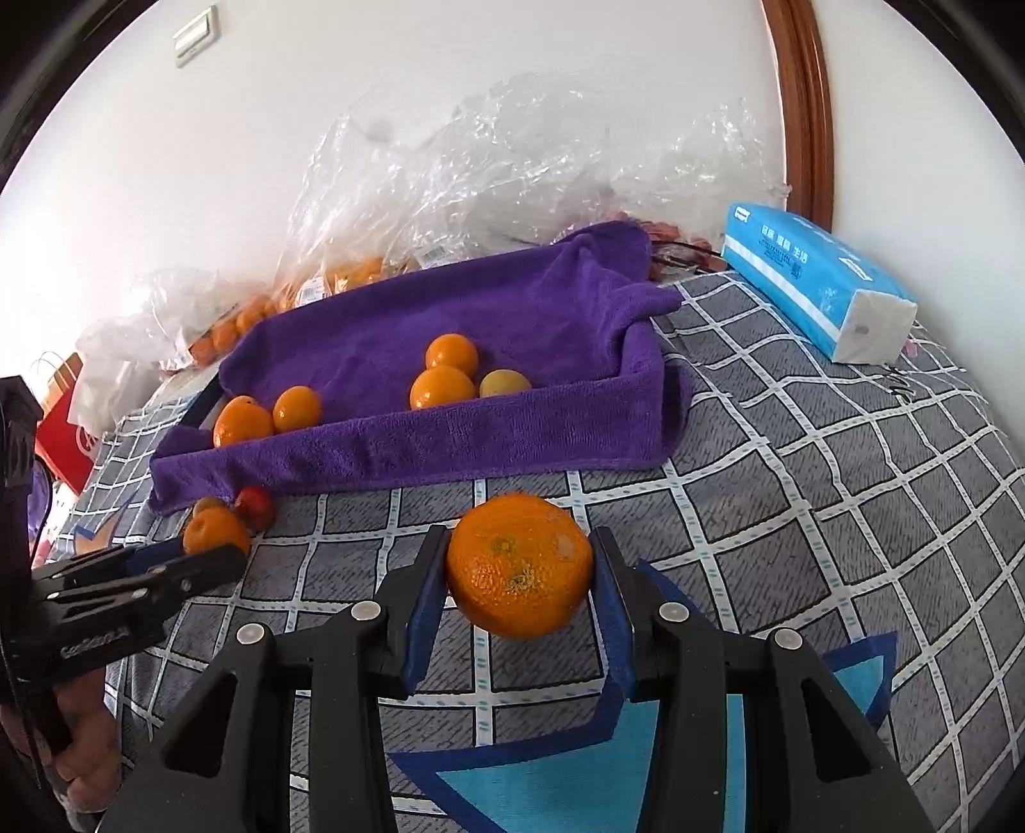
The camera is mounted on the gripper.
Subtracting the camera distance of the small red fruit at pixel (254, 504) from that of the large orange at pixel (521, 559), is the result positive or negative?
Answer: negative
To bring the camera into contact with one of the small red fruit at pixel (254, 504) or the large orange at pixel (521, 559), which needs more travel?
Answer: the small red fruit
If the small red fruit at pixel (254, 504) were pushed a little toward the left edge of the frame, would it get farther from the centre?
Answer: yes
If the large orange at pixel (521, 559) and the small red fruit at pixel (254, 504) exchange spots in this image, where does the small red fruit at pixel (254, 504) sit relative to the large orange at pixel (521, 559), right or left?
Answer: right
